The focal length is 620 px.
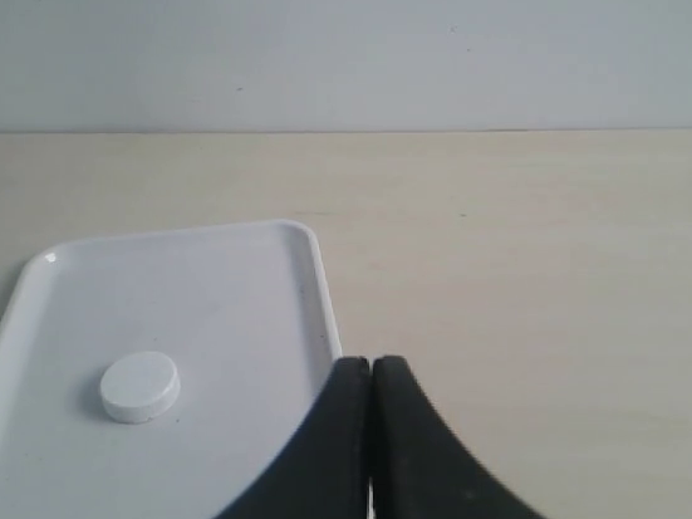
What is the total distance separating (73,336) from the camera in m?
0.380

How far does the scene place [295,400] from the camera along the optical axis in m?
0.340

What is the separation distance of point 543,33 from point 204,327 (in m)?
0.381

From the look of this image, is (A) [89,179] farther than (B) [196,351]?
Yes

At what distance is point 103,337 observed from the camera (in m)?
0.379

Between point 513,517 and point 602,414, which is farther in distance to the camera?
point 602,414

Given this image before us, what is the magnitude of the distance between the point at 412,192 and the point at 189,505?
0.980 ft

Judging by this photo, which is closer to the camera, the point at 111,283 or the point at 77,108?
the point at 111,283

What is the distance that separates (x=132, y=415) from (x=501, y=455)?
0.618 feet

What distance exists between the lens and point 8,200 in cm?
50.1

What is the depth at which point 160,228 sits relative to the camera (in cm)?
47.0

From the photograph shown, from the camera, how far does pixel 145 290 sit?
41.1 cm

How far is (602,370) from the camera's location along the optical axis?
35.5 centimetres

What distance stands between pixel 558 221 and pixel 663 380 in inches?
6.21

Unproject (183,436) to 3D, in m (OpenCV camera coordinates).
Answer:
(-0.082, 0.090, 0.323)

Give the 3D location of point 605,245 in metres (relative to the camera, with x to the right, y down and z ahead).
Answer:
(0.190, -0.010, 0.448)

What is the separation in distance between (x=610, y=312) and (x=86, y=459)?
312 millimetres

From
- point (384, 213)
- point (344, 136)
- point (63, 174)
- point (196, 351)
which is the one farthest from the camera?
point (344, 136)

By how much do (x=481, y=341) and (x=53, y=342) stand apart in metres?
0.254

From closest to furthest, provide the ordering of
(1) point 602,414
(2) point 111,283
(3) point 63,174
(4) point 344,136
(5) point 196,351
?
(1) point 602,414, (5) point 196,351, (2) point 111,283, (3) point 63,174, (4) point 344,136

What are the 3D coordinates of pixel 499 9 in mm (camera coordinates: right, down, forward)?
(130, -212, 515)

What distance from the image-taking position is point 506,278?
0.419 m

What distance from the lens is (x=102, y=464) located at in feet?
1.025
